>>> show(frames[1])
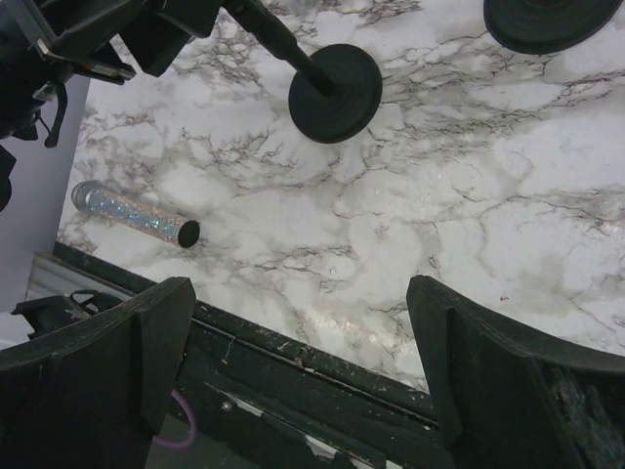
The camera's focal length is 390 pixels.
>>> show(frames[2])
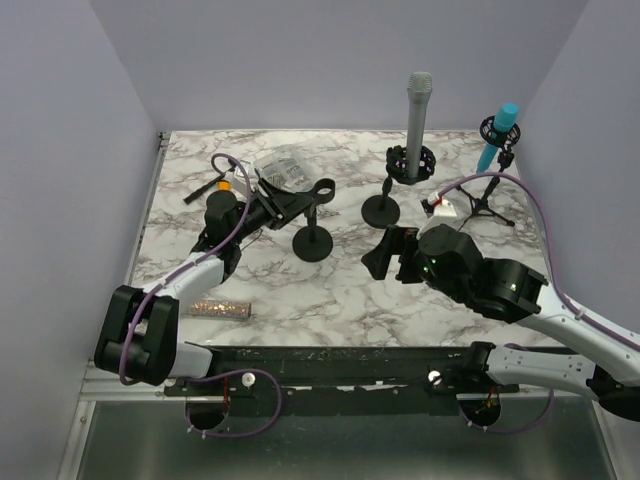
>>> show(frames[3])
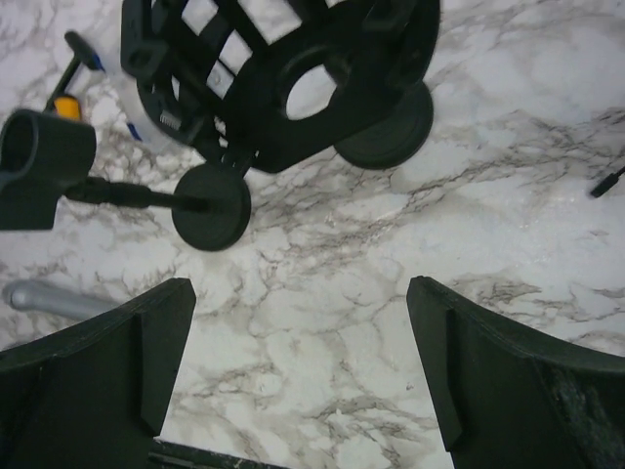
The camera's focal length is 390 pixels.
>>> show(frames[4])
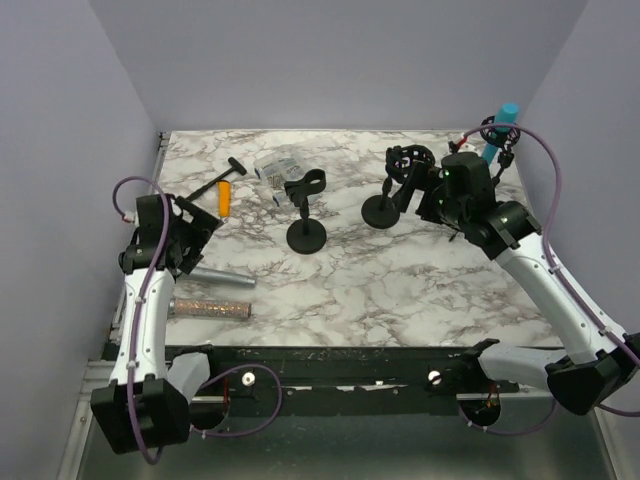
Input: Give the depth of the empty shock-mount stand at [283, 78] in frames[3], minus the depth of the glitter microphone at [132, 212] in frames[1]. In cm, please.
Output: -36.2 centimeters
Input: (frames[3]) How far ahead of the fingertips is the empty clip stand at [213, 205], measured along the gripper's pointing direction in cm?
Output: 24.1 centimeters
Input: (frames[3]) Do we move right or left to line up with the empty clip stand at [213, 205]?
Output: left
